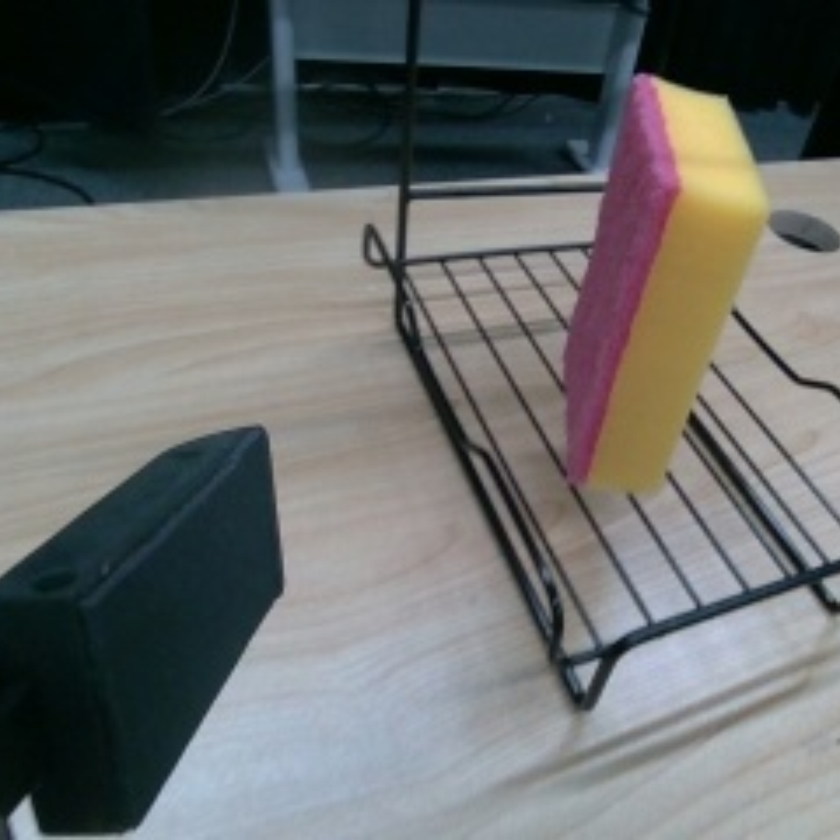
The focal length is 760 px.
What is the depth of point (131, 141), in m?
1.626
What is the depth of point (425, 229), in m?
0.407
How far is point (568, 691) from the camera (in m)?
0.237
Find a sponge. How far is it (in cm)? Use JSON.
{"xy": [666, 285], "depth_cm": 19.2}
